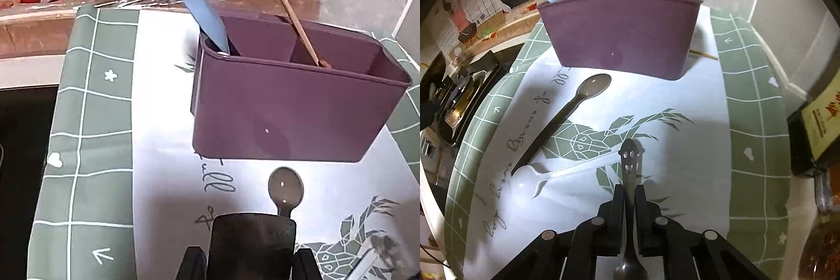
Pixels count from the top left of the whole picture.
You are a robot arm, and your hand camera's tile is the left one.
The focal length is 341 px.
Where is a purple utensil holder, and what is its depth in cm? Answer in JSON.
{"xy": [290, 108], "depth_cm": 27.4}
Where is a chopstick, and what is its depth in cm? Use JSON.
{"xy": [294, 17], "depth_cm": 28.3}
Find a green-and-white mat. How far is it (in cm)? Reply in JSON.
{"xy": [80, 180], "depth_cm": 25.2}
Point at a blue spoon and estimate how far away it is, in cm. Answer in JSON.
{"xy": [208, 17], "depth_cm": 23.6}
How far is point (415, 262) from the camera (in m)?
0.280
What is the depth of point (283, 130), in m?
0.294
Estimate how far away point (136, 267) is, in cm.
22.5
